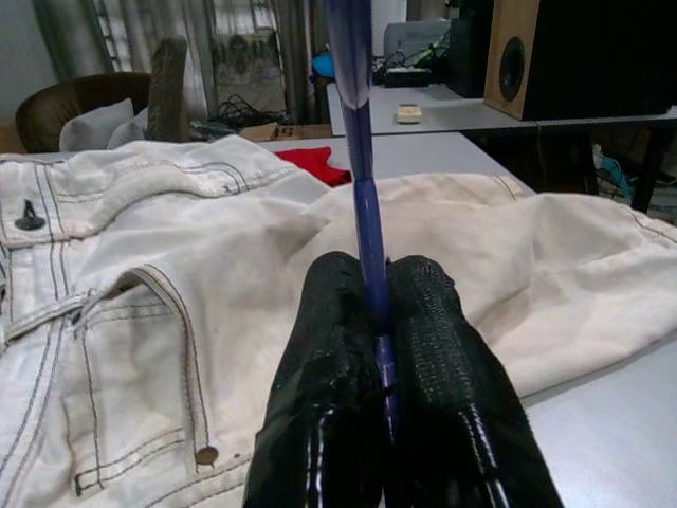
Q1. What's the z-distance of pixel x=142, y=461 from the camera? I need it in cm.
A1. 16.6 centimeters

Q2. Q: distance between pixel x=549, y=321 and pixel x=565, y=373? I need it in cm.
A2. 3.8 centimeters

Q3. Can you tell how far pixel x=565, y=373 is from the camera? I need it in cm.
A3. 21.9 centimeters

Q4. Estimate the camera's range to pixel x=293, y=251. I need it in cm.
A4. 25.5 centimeters

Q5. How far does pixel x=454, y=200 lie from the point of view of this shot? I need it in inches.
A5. 15.3 inches

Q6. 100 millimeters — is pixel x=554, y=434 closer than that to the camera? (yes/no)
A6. no

